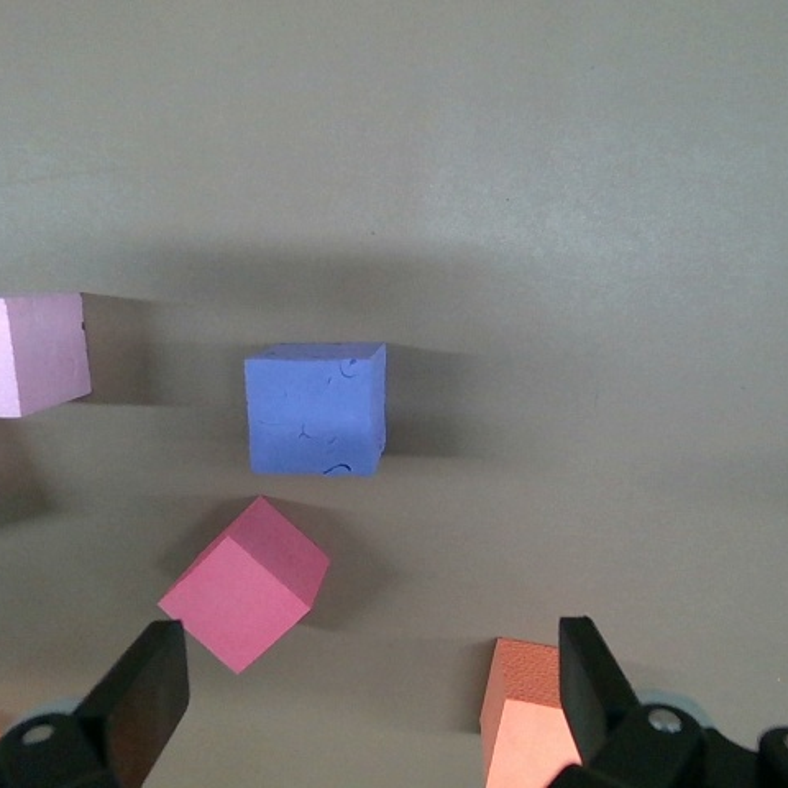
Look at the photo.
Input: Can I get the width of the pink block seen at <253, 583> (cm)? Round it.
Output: ~8 centimeters.
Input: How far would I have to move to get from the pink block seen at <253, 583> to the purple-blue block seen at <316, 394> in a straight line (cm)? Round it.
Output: ~11 centimeters.
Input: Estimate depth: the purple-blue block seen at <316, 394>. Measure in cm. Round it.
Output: ~31 centimeters.
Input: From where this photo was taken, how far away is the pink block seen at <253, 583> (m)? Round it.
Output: ~0.33 meters.
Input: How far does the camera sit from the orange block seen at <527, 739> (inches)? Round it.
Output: ~14 inches.
